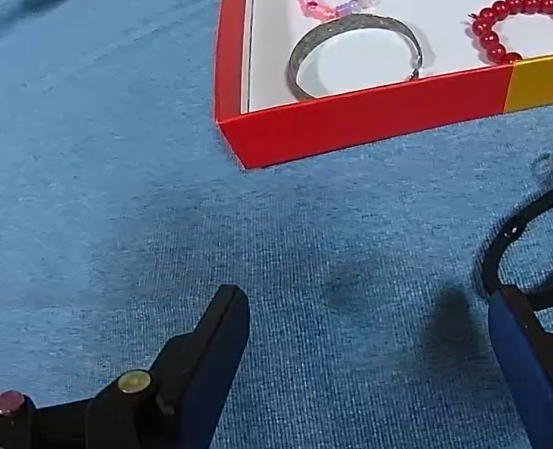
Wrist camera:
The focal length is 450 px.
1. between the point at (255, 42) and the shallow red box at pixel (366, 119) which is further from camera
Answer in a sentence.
Comparing the shallow red box at pixel (366, 119) and the point at (255, 42), the more distant object is the point at (255, 42).
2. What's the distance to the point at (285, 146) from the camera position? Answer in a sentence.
Along the camera's viewing axis, the point at (285, 146) is 17.9cm out.
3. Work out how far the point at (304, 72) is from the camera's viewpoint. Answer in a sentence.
Looking through the camera, the point at (304, 72) is about 20.7cm away.
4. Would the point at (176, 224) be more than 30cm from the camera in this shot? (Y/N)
N.
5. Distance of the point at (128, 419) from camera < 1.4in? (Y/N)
N.
